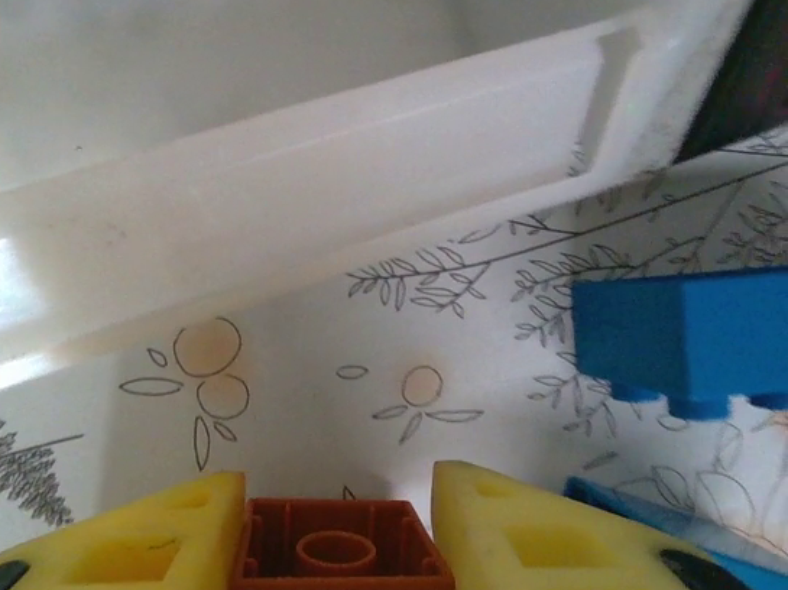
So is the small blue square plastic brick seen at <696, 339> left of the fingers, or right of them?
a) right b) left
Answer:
a) right
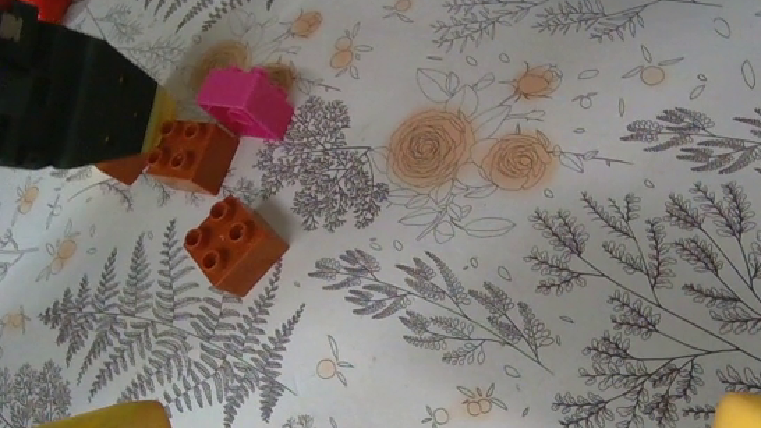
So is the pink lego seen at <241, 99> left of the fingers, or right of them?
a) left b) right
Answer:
a) left
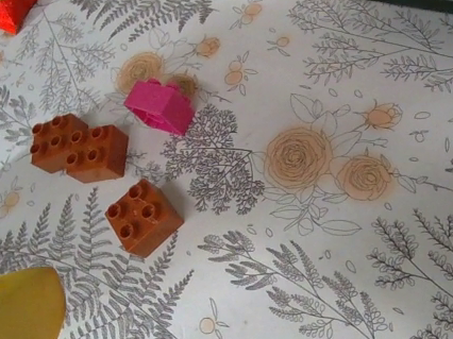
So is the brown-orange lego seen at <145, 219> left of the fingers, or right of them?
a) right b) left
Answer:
b) left
